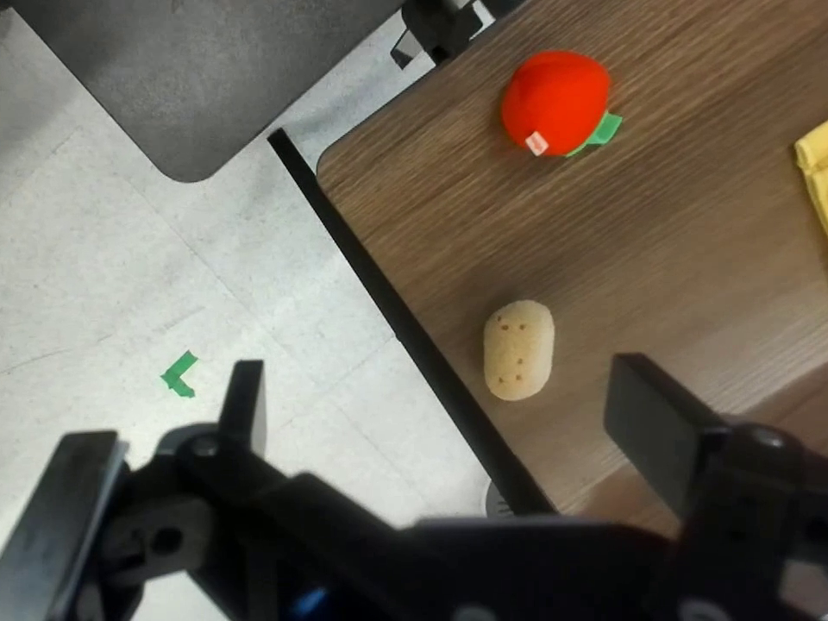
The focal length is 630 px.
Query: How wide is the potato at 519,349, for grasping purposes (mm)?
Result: ~38 millimetres
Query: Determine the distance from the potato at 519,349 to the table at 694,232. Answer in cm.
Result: ~13.0 centimetres
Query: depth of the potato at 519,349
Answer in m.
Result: ~0.353 metres
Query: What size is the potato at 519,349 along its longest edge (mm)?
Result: ~59 millimetres
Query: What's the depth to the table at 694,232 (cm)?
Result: ~37.3 centimetres
